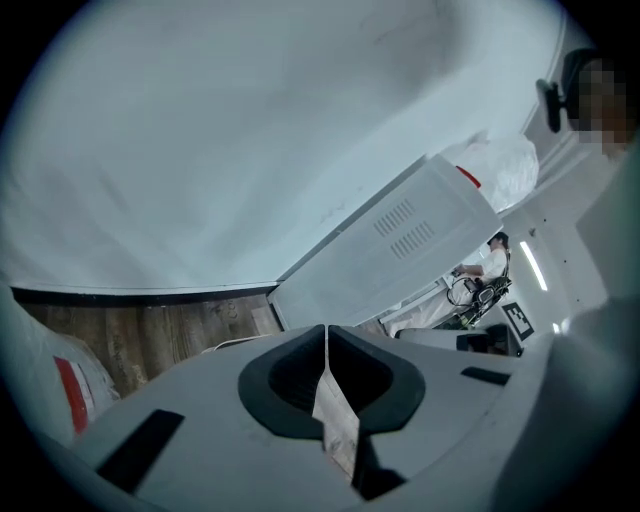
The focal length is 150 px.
- distance the surface at (259, 326) to the surface at (410, 194): 67 centimetres
- the surface at (410, 194) depth value: 36 centimetres
- lens-to-surface at (398, 325) distance: 123 centimetres
- the surface at (245, 259) depth (from camera): 38 centimetres
- distance from camera to the surface at (449, 170): 31 centimetres
